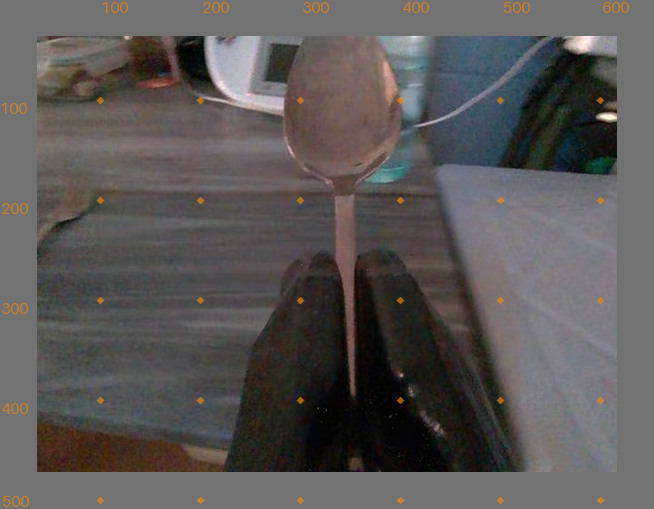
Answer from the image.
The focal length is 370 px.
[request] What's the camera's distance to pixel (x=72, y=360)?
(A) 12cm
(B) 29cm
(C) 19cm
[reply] C
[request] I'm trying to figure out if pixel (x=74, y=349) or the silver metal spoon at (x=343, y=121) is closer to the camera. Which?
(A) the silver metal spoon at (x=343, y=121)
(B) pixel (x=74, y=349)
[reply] A
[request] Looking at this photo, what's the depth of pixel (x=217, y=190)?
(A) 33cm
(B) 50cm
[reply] A
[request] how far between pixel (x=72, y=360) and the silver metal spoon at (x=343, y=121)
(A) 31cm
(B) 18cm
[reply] B
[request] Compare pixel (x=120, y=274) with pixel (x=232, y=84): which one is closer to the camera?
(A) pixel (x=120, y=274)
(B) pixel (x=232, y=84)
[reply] A
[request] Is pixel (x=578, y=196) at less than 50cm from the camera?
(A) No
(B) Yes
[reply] B
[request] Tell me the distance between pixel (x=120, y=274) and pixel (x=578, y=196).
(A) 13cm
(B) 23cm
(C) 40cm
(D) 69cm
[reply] C
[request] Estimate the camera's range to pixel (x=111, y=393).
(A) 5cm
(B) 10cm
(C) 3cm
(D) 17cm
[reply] D
